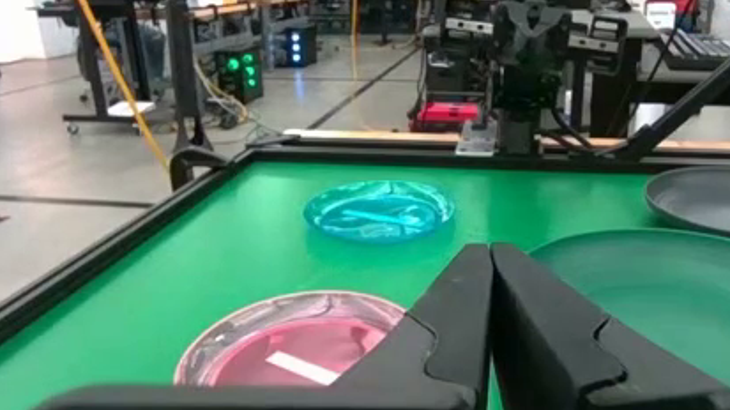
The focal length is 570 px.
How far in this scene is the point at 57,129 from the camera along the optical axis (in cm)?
478.1

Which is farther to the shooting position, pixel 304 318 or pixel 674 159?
pixel 674 159

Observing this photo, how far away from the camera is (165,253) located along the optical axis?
603 mm

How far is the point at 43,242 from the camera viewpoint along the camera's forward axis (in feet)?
9.370

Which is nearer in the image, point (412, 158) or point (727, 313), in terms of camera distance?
point (727, 313)

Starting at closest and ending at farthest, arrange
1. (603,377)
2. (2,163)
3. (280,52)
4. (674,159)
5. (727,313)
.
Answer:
(603,377) → (727,313) → (674,159) → (2,163) → (280,52)

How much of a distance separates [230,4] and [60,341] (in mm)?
4599

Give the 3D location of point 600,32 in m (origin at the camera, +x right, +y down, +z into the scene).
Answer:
(0.236, -0.173, 0.542)

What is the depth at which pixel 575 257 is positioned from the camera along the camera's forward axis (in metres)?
0.468

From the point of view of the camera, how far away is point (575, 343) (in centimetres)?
6.6

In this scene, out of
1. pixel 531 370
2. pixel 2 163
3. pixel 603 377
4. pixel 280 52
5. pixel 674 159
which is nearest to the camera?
pixel 603 377

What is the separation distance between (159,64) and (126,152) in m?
1.100

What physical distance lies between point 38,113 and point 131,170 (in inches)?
83.79

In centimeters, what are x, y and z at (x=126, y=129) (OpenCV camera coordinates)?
(-183.6, -59.4, 470.4)

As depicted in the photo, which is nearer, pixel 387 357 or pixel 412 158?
pixel 387 357

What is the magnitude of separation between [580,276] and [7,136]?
201.89 inches

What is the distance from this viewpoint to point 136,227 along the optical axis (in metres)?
0.629

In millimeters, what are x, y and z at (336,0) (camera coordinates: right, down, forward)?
(-251, -1914, 5349)

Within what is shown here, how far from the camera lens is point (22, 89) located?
578.0cm

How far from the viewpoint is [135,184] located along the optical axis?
138.22 inches

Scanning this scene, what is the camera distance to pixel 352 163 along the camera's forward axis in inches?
33.22

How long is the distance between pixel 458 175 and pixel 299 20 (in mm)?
4894

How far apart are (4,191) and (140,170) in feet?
2.320
